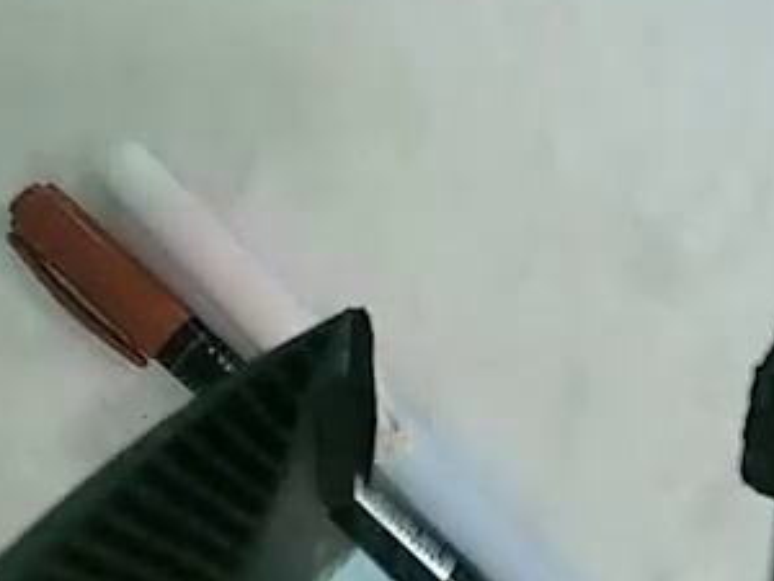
Could you tell me the width of the brown-red cap @ (x=101, y=285)?
Answer:
16 mm
longest dimension the brown-red cap @ (x=101, y=285)
Answer:
41 mm
How far is the white cylindrical marker @ (x=163, y=223) from where the picture was taken?
Answer:
234 mm
